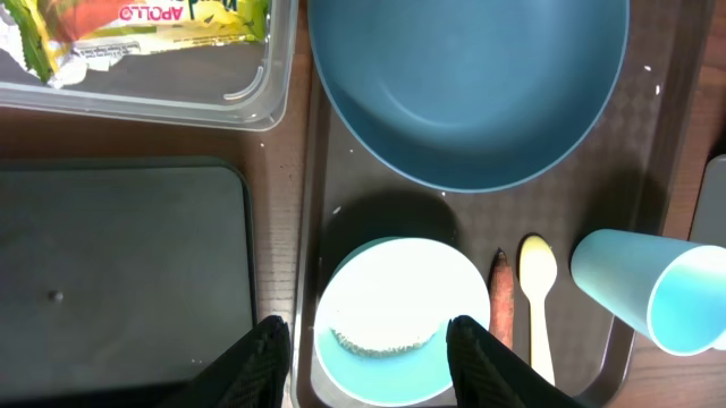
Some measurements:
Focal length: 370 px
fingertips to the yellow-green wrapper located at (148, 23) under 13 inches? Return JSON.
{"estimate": true}
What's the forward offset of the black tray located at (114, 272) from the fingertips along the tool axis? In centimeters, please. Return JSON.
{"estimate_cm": 12.9}
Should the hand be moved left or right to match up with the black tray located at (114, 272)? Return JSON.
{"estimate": "left"}
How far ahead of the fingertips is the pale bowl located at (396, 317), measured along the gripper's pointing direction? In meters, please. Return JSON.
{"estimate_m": 0.145}
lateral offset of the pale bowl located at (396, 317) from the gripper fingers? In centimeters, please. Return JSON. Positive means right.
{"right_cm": 2.4}
